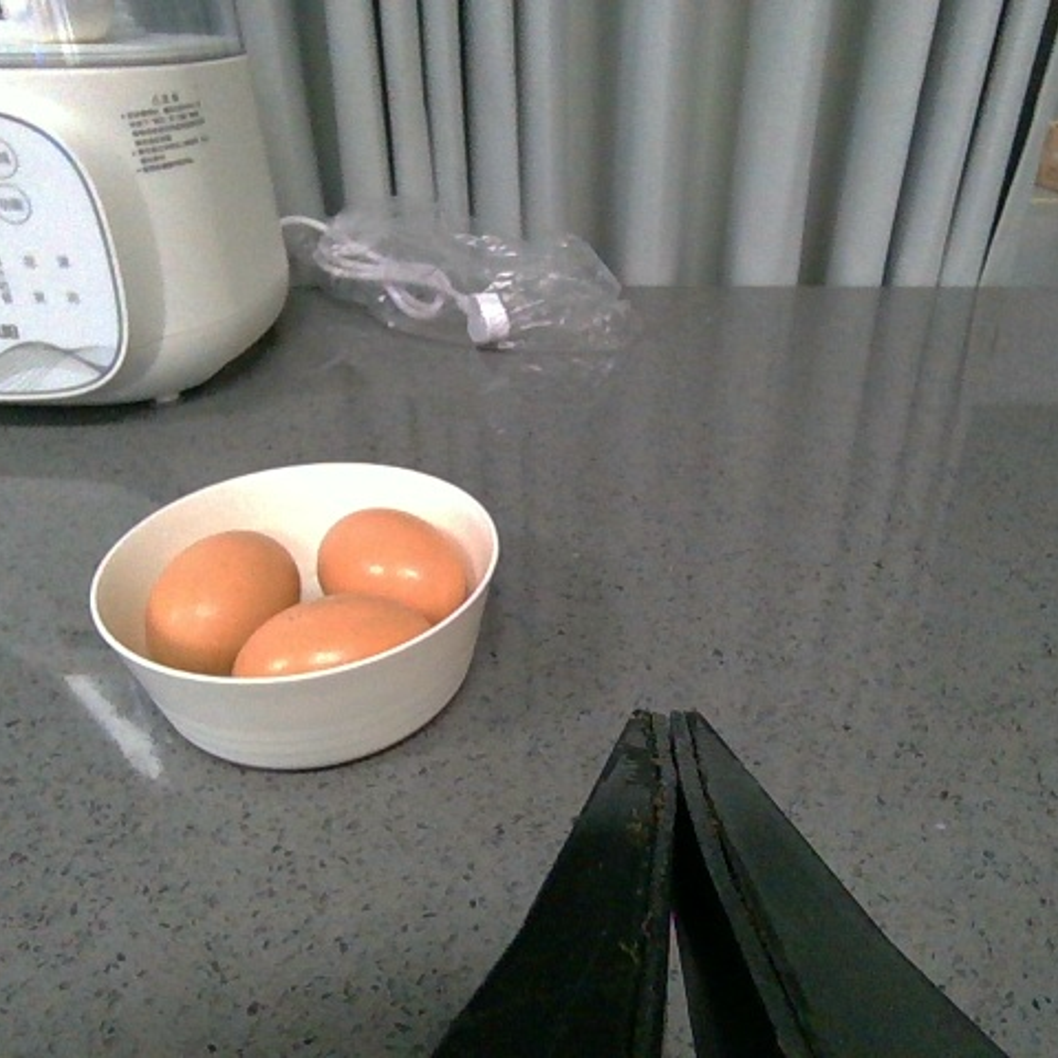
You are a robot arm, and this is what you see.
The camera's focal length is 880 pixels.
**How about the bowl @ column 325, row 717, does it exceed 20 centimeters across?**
No

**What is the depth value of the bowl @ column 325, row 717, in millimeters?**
Roughly 228 millimeters

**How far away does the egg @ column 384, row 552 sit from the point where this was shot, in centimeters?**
Roughly 27.7 centimeters

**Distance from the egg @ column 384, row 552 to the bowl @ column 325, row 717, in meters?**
Roughly 0.065 meters

